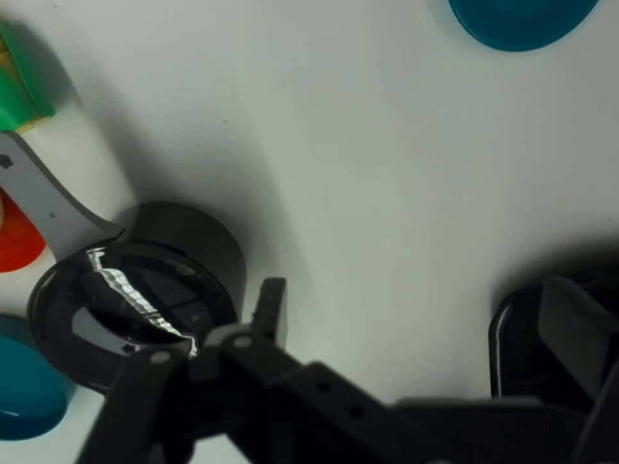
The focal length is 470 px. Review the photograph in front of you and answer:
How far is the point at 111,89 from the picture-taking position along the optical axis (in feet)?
0.984

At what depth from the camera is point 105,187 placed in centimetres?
33.0

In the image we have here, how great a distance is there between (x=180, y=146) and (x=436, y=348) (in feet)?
0.876

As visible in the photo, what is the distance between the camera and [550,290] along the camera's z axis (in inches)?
5.94

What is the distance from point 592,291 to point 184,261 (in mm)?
310

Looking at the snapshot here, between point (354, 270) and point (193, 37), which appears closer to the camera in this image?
point (193, 37)

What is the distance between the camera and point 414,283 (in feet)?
1.229

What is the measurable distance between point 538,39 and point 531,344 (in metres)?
0.240

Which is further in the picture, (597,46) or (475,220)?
(475,220)

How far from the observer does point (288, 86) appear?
0.990 feet

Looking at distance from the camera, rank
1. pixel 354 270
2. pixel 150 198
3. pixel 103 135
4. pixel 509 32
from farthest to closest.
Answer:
1. pixel 354 270
2. pixel 150 198
3. pixel 103 135
4. pixel 509 32

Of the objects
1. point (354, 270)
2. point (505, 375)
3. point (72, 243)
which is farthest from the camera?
point (505, 375)

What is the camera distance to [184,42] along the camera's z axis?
11.35 inches

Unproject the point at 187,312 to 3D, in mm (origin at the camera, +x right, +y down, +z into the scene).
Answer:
(-68, 45, 265)

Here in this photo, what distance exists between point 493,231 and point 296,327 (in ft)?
0.570

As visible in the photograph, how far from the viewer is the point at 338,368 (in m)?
0.413

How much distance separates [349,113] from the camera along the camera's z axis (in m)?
0.311

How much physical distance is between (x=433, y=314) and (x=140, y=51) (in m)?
0.289

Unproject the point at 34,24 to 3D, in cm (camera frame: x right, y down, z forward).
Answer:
(-16.1, -12.2, 28.3)

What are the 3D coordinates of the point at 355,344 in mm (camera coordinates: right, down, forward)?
(39, 96, 401)

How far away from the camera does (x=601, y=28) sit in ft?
0.958

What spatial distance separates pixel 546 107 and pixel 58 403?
44.4cm

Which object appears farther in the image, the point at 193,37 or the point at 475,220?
the point at 475,220
